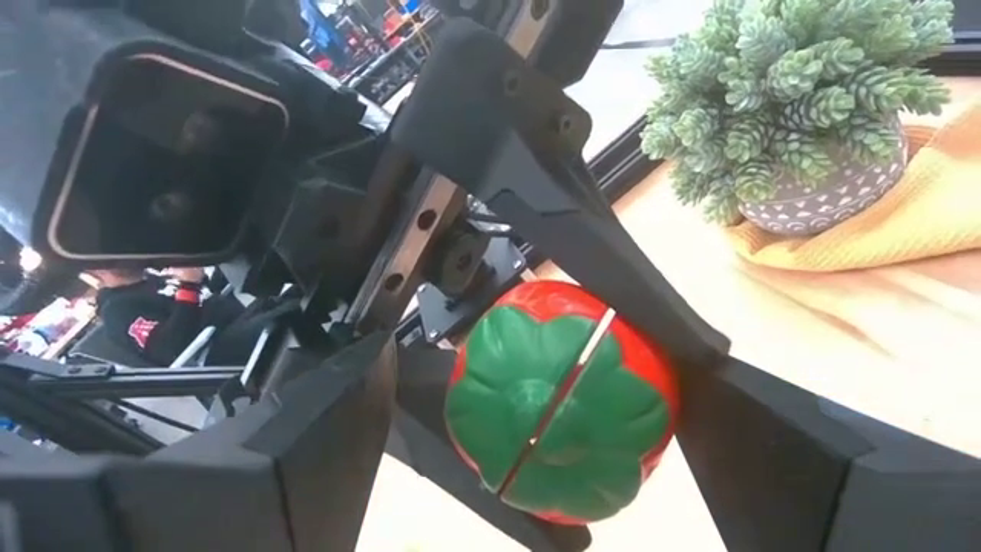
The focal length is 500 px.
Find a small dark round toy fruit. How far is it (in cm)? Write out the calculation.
Location: (560, 411)
Edge pixels: (466, 343), (653, 468)
Span in the image = √((653 - 466)² + (468 - 343)²) = 225 px
True span ≈ 3.9 cm
Distance from the camera = focal length × true span / span in the image = 500 × 3.9 / 225 = 8.7 cm
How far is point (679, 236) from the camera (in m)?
0.40
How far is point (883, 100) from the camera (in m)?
0.22
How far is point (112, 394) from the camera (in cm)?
45.1
